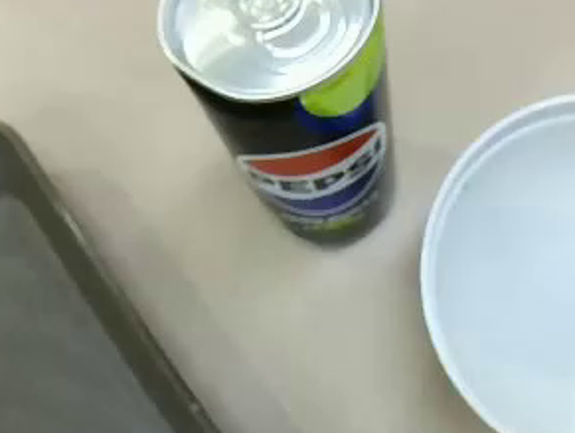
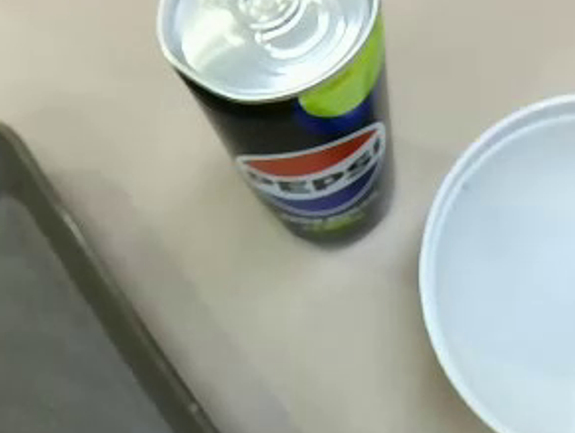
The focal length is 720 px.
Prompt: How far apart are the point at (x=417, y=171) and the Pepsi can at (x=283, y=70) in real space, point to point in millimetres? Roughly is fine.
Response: 118

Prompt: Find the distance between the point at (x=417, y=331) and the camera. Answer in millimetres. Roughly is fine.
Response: 241

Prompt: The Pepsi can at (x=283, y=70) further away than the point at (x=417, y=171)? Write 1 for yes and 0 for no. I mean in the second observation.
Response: 0

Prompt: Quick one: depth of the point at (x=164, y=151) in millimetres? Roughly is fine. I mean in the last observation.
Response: 279

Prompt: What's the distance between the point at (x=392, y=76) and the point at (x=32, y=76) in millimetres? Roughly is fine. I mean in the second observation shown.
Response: 157

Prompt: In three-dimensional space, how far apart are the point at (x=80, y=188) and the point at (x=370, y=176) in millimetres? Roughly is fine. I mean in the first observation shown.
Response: 129

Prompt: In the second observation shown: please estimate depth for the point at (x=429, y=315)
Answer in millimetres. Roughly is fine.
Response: 194

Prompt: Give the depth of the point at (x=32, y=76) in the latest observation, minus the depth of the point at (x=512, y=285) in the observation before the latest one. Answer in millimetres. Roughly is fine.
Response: 63

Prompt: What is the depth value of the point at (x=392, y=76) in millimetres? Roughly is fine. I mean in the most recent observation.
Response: 272

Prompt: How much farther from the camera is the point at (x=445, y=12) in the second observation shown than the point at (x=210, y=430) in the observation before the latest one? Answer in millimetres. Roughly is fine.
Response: 61

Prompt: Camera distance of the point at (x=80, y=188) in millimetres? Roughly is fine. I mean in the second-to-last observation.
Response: 281

